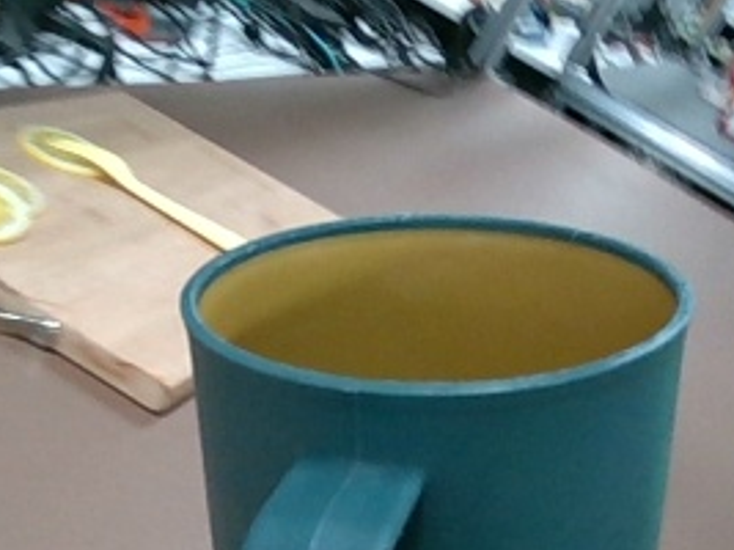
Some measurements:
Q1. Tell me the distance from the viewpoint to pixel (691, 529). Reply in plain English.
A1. The distance from the camera to pixel (691, 529) is 656 mm.

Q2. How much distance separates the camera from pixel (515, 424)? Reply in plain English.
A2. The range from the camera to pixel (515, 424) is 126 mm.

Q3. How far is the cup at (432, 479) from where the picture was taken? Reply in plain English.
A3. The range from the camera to the cup at (432, 479) is 127 mm.

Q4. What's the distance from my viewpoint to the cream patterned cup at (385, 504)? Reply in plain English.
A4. I can't see the cream patterned cup here.

